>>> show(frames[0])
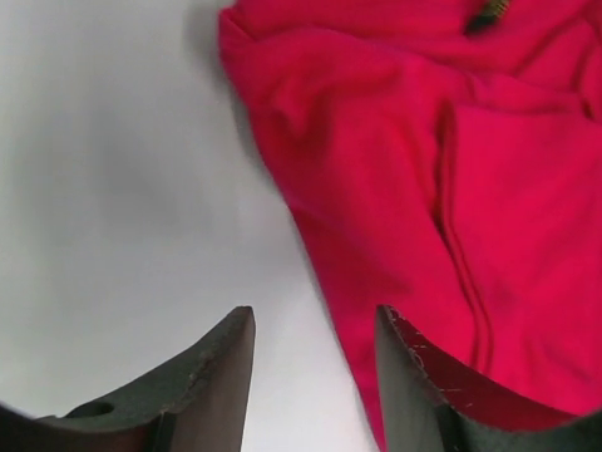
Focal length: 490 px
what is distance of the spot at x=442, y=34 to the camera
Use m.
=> 0.186 m
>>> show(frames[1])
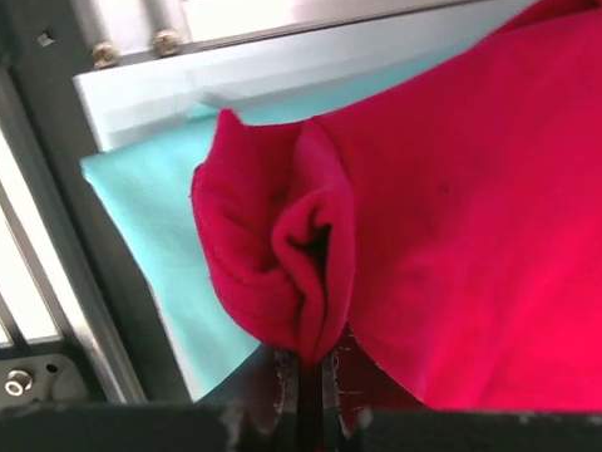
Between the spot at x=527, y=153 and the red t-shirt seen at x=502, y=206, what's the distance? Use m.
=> 0.023 m
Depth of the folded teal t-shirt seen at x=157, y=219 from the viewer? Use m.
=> 0.220 m
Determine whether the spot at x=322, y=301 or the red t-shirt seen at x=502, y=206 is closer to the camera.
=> The spot at x=322, y=301
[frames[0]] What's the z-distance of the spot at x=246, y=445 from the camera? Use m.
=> 0.172 m
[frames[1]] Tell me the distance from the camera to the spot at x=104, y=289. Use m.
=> 0.282 m
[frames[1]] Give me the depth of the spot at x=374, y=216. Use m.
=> 0.177 m
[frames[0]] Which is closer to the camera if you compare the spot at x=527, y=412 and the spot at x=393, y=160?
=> The spot at x=527, y=412
